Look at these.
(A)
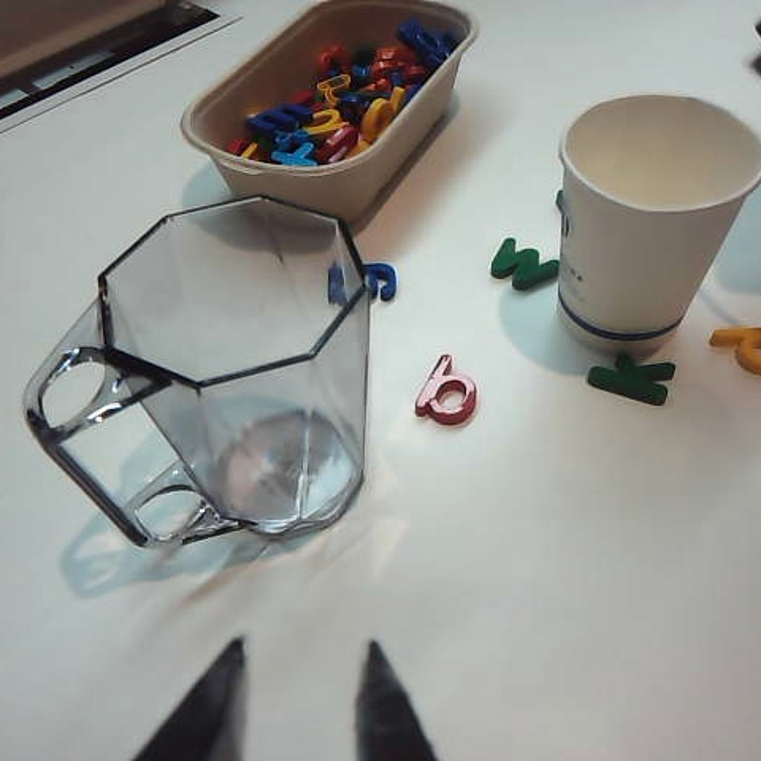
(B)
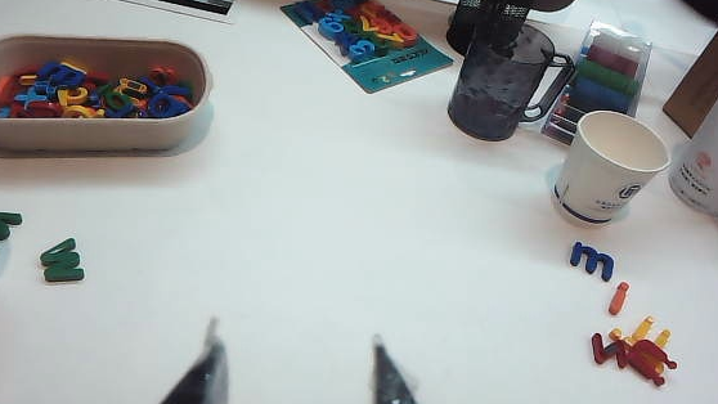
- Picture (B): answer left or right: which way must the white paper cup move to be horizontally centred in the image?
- Left.
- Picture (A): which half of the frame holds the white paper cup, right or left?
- Right.
